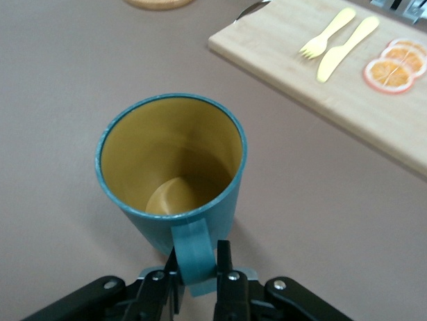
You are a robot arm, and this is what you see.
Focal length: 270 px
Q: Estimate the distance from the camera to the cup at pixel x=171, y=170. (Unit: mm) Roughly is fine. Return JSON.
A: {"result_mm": 217}
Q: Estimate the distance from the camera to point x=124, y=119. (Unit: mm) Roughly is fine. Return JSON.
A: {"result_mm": 155}
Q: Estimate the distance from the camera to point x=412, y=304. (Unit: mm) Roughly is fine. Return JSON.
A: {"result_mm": 211}
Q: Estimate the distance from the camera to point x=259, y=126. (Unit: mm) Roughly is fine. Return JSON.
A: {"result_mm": 310}
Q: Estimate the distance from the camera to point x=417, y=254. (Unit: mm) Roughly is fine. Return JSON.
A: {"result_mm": 233}
